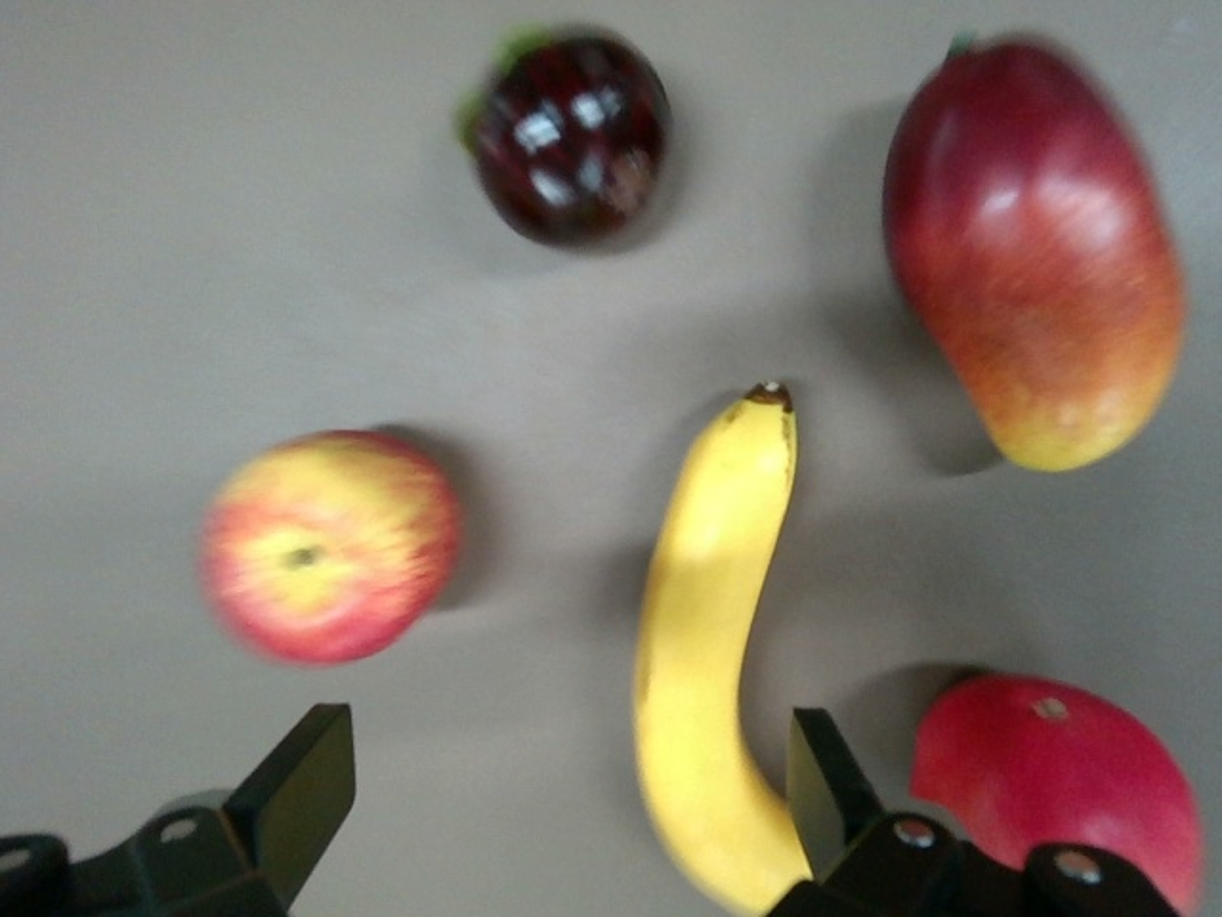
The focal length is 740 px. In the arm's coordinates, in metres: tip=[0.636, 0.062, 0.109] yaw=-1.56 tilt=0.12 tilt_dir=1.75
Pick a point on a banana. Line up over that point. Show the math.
Banana: at (716, 652)
Spot straight below the gripper: (625, 602)
Error right in the picture ≈ 0.033 m
Error up in the picture ≈ -0.004 m
Picture right, in the arm's axes = (cos(yaw), sin(yaw)) = (cos(-1.56), sin(-1.56)) = (0.011, -1.000)
Picture up, in the arm's axes = (-sin(yaw), cos(yaw)) = (1.000, 0.011)
Move = error right · picture right + error up · picture up = 0.033 · (0.011, -1.000) + (-0.004) · (1.000, 0.011) = (-0.004, -0.033) m
Goal = tip + move = (0.636, 0.062) + (-0.004, -0.033) = (0.632, 0.029) m
Distance to move = √((-0.004)² + (-0.033)²) = 0.033 m
Lined up before moving (within 0.02 m)? 0.033 ≥ 0.02, so no
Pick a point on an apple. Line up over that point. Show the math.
Apple: at (331, 545)
Spot straight below the gripper: (625, 602)
Error right in the picture ≈ -0.078 m
Error up in the picture ≈ 0.036 m
Picture right, in the arm's axes = (cos(yaw), sin(yaw)) = (cos(-1.56), sin(-1.56)) = (0.011, -1.000)
Picture up, in the arm's axes = (-sin(yaw), cos(yaw)) = (1.000, 0.011)
Move = error right · picture right + error up · picture up = -0.078 · (0.011, -1.000) + 0.036 · (1.000, 0.011) = (0.035, 0.078) m
Goal = tip + move = (0.636, 0.062) + (0.035, 0.078) = (0.671, 0.140) m
Distance to move = √(0.035² + 0.078²) = 0.085 m
Lined up before moving (within 0.02 m)? 0.085 ≥ 0.02, so no
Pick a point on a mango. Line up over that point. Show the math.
Mango: at (1032, 251)
Spot straight below the gripper: (625, 602)
Error right in the picture ≈ 0.114 m
Error up in the picture ≈ 0.112 m
Picture right, in the arm's axes = (cos(yaw), sin(yaw)) = (cos(-1.56), sin(-1.56)) = (0.011, -1.000)
Picture up, in the arm's axes = (-sin(yaw), cos(yaw)) = (1.000, 0.011)
Move = error right · picture right + error up · picture up = 0.114 · (0.011, -1.000) + 0.112 · (1.000, 0.011) = (0.113, -0.113) m
Goal = tip + move = (0.636, 0.062) + (0.113, -0.113) = (0.749, -0.051) m
Distance to move = √(0.113² + (-0.113)²) = 0.160 m
Lined up before moving (within 0.02 m)? 0.160 ≥ 0.02, so no
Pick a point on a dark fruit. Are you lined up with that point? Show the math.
Dark fruit: at (571, 109)
Spot straight below the gripper: (625, 602)
Error right in the picture ≈ -0.005 m
Error up in the picture ≈ 0.156 m
Picture right, in the arm's axes = (cos(yaw), sin(yaw)) = (cos(-1.56), sin(-1.56)) = (0.011, -1.000)
Picture up, in the arm's axes = (-sin(yaw), cos(yaw)) = (1.000, 0.011)
Move = error right · picture right + error up · picture up = -0.005 · (0.011, -1.000) + 0.156 · (1.000, 0.011) = (0.156, 0.007) m
Goal = tip + move = (0.636, 0.062) + (0.156, 0.007) = (0.792, 0.069) m
Distance to move = √(0.156² + 0.007²) = 0.156 m
Lined up (within 0.02 m)? 0.156 ≥ 0.02, so no
